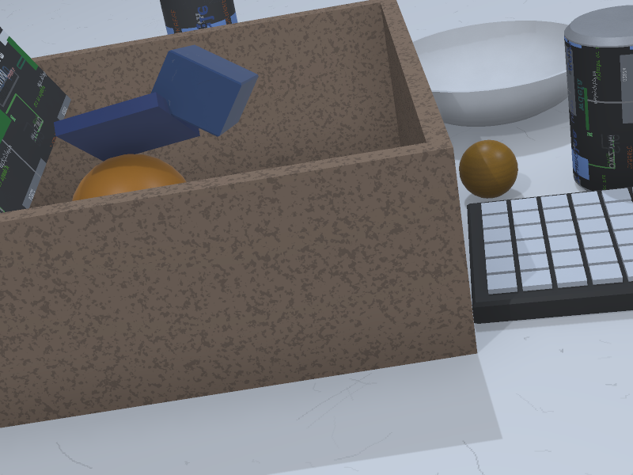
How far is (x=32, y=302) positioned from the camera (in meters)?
0.563

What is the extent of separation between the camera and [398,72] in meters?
0.700

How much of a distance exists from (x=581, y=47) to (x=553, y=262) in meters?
0.147

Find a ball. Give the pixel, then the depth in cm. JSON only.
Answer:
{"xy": [488, 169], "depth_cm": 72.6}

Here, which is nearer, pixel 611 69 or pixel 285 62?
pixel 611 69

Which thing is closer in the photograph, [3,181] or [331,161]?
[331,161]

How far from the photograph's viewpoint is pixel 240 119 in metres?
0.827

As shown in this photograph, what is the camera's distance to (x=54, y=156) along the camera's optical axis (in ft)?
2.743

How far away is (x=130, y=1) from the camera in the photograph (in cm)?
146.1

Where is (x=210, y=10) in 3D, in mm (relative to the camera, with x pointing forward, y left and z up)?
(892, 87, 185)

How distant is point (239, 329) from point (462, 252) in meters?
0.123

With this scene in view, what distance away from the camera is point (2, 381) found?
1.916 ft

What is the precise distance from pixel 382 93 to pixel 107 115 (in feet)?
0.812

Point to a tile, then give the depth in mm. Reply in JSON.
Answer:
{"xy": [125, 128], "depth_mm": 667}

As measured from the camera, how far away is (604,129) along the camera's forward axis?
0.695m

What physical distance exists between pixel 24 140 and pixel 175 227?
0.184m

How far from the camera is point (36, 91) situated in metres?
0.741

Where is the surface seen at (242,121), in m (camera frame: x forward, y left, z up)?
(0.828, 0.056, 0.088)

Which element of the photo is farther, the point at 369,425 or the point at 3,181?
the point at 3,181
